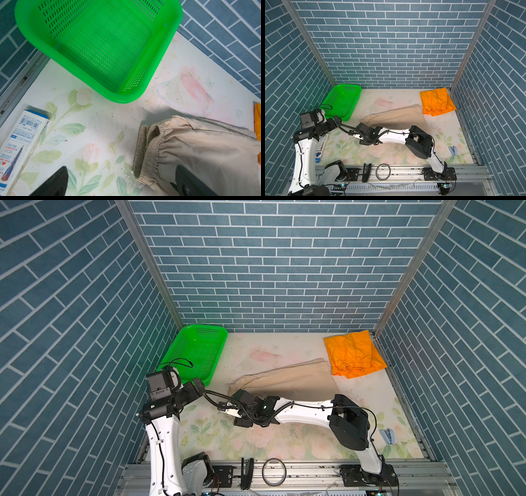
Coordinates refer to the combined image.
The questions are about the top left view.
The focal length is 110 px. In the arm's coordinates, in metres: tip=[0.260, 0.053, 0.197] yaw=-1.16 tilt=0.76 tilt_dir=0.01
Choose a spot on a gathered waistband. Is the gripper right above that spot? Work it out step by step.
Gathered waistband: pixel (148, 145)
Spot straight below the gripper: (93, 146)
Error right in the picture ~ 0.128 m
Error up in the picture ~ -0.001 m
Picture right, in the arm's axes = (cos(yaw), sin(yaw)) = (cos(-1.16), sin(-1.16)) = (0.399, -0.917)
Picture up, in the arm's axes = (-sin(yaw), cos(yaw)) = (0.917, 0.399)
Move = error right * picture right + error up * picture up = 0.128 * (0.399, -0.917) + (-0.001) * (0.917, 0.399) = (0.050, -0.118) m
Goal = tip + move = (0.260, 0.053) + (0.050, -0.118) = (0.310, -0.065) m
Length of the move = sqrt(0.050**2 + (-0.118)**2) = 0.128 m
Lined up (within 0.02 m)? 0.128 >= 0.02, so no
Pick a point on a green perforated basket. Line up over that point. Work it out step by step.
Green perforated basket: pixel (77, 74)
Spot straight below the gripper: (93, 146)
Error right in the picture ~ -0.045 m
Error up in the picture ~ 0.123 m
Picture right, in the arm's axes = (cos(yaw), sin(yaw)) = (cos(-1.16), sin(-1.16)) = (0.399, -0.917)
Picture up, in the arm's axes = (-sin(yaw), cos(yaw)) = (0.917, 0.399)
Move = error right * picture right + error up * picture up = -0.045 * (0.399, -0.917) + 0.123 * (0.917, 0.399) = (0.095, 0.090) m
Goal = tip + move = (0.260, 0.053) + (0.095, 0.090) = (0.355, 0.143) m
Length of the move = sqrt(0.095**2 + 0.090**2) = 0.131 m
Lined up before the move (within 0.02 m)? 0.131 >= 0.02, so no
